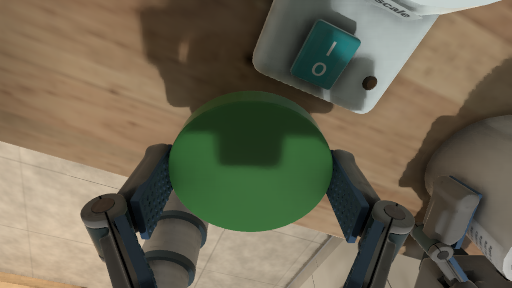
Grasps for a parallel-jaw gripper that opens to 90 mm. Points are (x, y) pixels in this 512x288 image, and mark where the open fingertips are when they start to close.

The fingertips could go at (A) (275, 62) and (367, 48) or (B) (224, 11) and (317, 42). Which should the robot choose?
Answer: A

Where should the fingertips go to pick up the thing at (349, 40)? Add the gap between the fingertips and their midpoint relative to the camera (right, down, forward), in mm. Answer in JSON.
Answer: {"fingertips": [[279, 36], [360, 72]], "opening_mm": 48, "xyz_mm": [34, -46, 122]}

